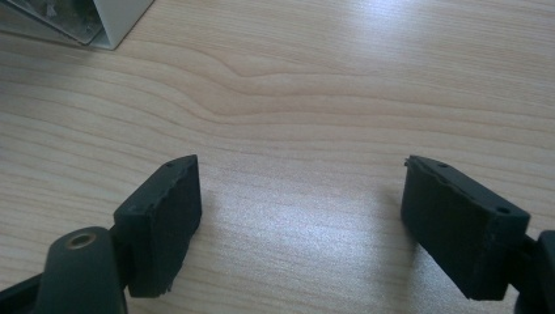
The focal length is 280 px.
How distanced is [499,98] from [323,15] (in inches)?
3.92

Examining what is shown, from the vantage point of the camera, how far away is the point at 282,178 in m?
0.115

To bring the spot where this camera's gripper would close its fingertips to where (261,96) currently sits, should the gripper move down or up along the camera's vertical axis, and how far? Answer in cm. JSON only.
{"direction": "up", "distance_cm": 3.7}

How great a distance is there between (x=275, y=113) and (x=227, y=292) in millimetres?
76

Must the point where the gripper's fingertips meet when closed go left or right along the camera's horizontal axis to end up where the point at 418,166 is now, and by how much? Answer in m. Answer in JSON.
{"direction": "right", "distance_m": 0.033}

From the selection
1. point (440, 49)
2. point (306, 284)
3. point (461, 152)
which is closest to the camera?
point (306, 284)

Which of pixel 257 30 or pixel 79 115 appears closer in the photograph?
pixel 79 115

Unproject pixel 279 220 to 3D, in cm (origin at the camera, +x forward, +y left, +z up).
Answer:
(10.8, -0.1, -2.4)

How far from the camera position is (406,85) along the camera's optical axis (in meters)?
0.138

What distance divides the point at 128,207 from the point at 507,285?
0.089 m

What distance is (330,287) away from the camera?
0.097 metres

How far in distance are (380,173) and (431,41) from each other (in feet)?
0.287

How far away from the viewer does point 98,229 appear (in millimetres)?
64

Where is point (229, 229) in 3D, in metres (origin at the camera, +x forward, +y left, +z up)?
(0.106, 0.017, -0.027)

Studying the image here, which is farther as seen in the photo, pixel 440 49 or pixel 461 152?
pixel 440 49

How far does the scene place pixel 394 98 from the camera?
0.442ft

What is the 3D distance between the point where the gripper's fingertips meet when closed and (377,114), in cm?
5.0

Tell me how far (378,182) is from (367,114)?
34 millimetres

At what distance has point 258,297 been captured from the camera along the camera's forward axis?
0.313ft

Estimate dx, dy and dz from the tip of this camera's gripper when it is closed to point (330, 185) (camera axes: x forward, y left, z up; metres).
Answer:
(0.002, -0.013, -0.003)

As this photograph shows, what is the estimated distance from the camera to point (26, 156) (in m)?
0.119

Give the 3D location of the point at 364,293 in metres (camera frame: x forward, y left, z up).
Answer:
(0.097, -0.030, -0.047)

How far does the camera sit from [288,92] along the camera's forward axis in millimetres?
136

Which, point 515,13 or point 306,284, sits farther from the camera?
point 515,13

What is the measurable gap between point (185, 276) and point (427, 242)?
7.9 cm

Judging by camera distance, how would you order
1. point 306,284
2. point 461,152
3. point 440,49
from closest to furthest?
1. point 306,284
2. point 461,152
3. point 440,49

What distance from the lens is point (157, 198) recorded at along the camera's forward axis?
68 mm
